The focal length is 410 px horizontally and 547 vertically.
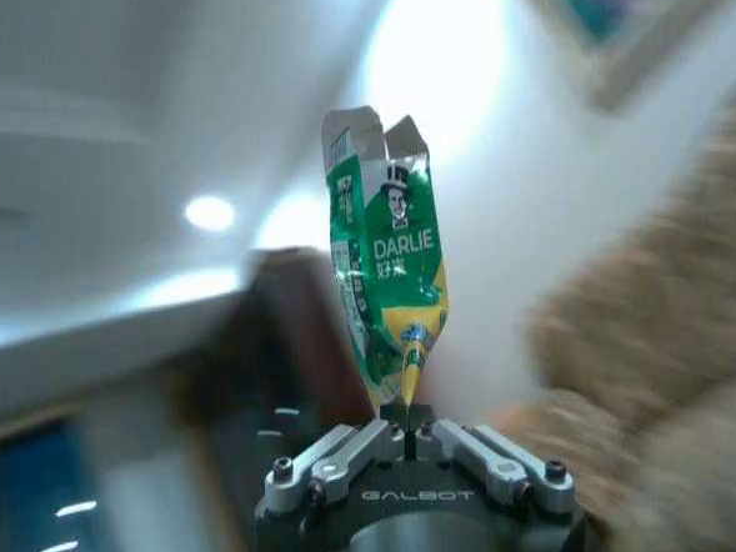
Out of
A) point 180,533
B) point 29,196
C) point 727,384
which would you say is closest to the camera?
point 727,384

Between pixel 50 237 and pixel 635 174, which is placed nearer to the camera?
pixel 635 174

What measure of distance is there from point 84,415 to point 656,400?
12.331 ft

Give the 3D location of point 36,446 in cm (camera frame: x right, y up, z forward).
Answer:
(-239.9, -92.9, 301.2)

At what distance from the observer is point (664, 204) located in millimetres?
1424

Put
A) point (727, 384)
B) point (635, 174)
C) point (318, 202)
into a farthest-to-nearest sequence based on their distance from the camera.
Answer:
1. point (318, 202)
2. point (635, 174)
3. point (727, 384)

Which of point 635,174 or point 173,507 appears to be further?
point 173,507

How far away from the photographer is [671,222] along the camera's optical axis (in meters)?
1.391

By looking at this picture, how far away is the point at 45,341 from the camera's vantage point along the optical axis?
246.8 centimetres

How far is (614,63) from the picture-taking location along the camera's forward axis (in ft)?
5.525

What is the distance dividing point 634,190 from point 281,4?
179.8 cm

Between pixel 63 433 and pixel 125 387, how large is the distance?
47.6 cm

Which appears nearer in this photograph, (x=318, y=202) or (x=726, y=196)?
(x=726, y=196)

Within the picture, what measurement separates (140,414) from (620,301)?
140.19 inches

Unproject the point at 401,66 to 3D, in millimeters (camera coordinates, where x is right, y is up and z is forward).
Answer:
(196, 905, 2349)

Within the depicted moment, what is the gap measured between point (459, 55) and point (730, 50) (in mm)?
1119

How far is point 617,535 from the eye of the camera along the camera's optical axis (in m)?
1.049

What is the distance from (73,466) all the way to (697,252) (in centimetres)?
390.4

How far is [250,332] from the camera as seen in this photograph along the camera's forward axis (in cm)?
283.8

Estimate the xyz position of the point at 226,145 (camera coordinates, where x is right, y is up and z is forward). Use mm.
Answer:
(-876, 607, 2564)

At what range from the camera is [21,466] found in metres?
2.928

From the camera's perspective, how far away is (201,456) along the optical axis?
3.480 m

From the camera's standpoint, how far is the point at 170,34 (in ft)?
6.207
